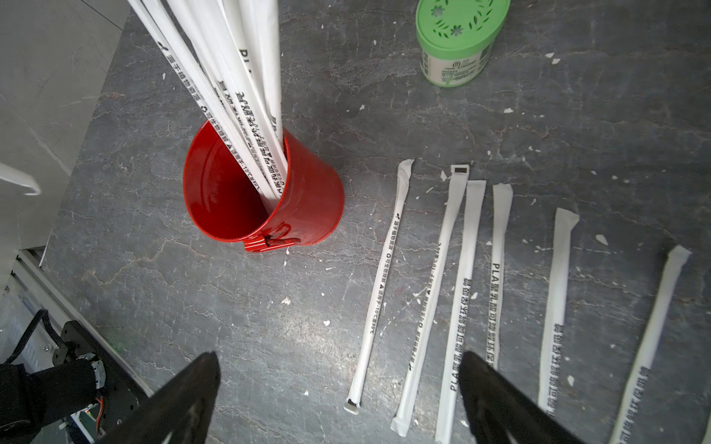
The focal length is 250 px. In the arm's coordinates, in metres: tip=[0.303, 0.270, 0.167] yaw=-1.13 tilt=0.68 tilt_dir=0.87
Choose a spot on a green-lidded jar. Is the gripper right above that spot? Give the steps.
Green-lidded jar: at (457, 25)
Spot straight below the gripper: (394, 302)
Offset right in the picture ≈ 0.062 m
Offset up in the picture ≈ 0.211 m
Picture right, in the arm's axes = (cos(yaw), sin(yaw)) = (cos(-1.13), sin(-1.13)) = (0.427, -0.904)
Picture up, in the arm's axes = (-sin(yaw), cos(yaw)) = (0.904, 0.427)
Move = offset right × picture right + offset up × picture up = 0.062 × (0.427, -0.904) + 0.211 × (0.904, 0.427) = (0.217, 0.034) m
Goal = tip + move = (0.303, 0.270) + (0.217, 0.034) = (0.520, 0.304) m
Length of the move = √(0.217² + 0.034²) = 0.220 m
Lined up (within 0.02 m)? 0.220 ≥ 0.02, so no
